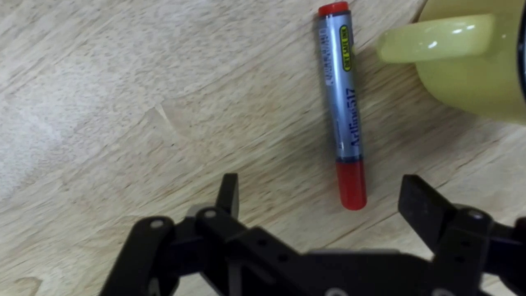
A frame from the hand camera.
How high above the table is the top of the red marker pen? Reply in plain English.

The top of the red marker pen is 2.0 cm above the table.

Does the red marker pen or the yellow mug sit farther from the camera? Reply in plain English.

Of the pair the red marker pen and the yellow mug, the one farther out is the red marker pen.

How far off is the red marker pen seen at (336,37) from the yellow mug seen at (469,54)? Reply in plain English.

Going straight from the yellow mug seen at (469,54) to the red marker pen seen at (336,37) covers 6.7 cm.

